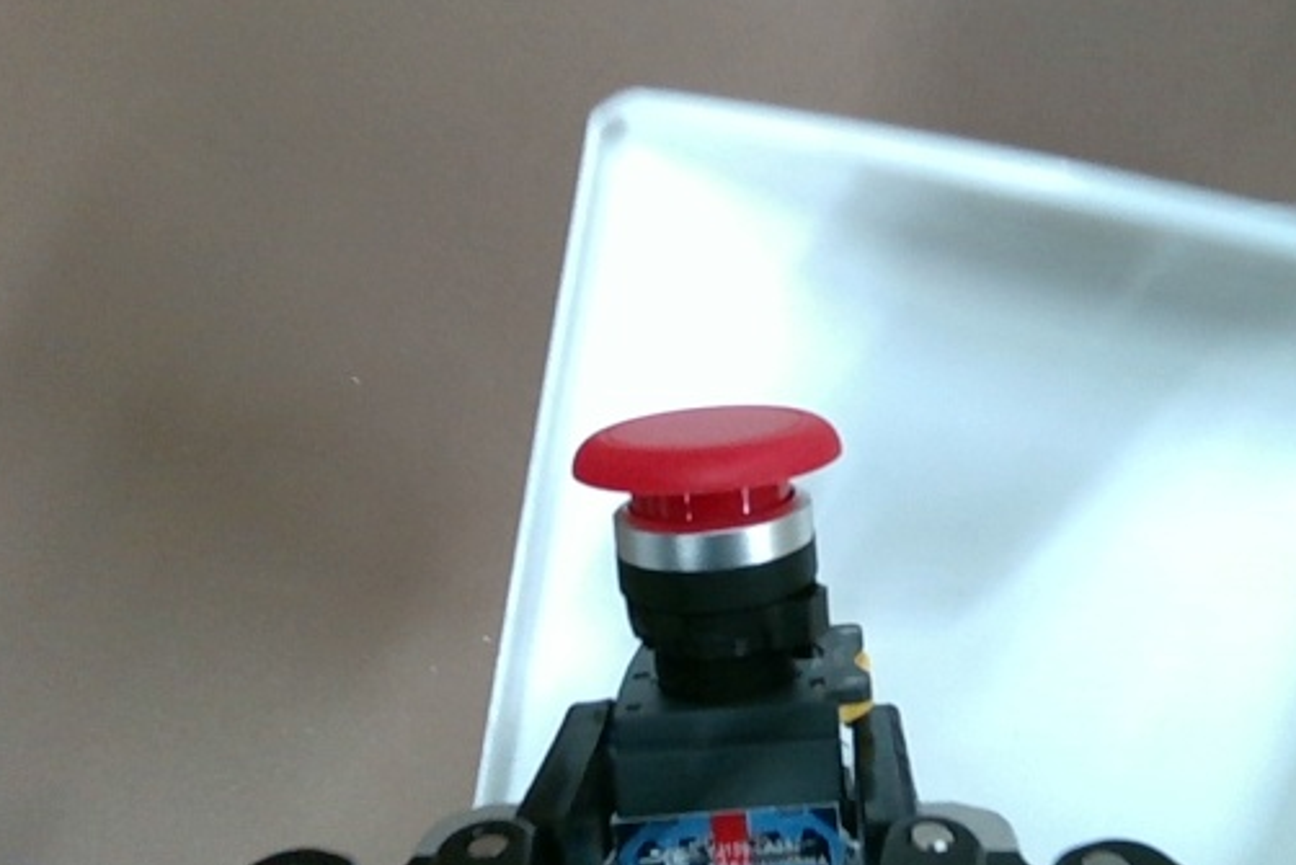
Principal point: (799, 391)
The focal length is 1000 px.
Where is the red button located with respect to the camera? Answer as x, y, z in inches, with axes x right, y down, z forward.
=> (-0.4, 0.4, 5.5)
